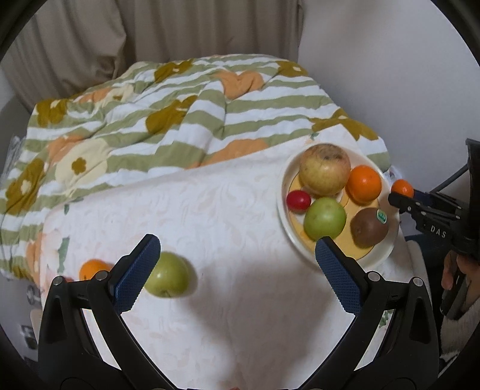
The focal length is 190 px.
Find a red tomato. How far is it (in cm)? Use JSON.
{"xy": [298, 201], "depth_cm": 21.4}
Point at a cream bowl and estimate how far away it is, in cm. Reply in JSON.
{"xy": [283, 192], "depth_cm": 22.8}
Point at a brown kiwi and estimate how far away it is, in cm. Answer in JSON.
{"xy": [368, 229], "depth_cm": 18.4}
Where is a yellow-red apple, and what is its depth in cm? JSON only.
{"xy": [324, 169], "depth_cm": 20.4}
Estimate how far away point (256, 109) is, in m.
0.656
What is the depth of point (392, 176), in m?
0.580
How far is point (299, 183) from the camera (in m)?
0.258
